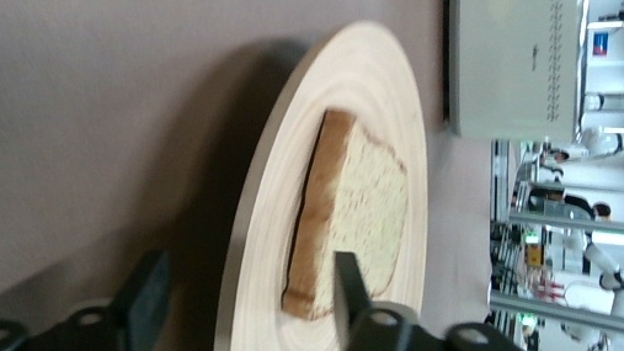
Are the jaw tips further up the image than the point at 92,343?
Yes
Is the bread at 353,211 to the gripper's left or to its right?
Right
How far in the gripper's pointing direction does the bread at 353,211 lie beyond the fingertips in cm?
Around 10.4 centimetres
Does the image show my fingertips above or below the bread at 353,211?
Below
